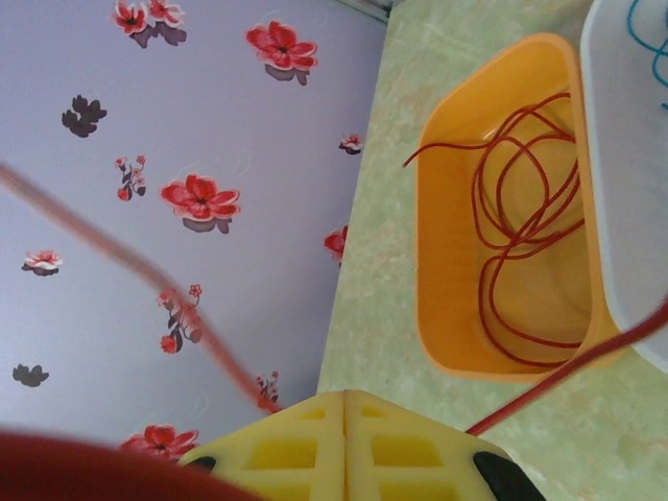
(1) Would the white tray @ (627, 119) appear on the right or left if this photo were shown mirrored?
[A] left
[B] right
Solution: [A]
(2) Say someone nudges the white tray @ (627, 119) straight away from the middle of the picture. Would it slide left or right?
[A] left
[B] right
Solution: [B]
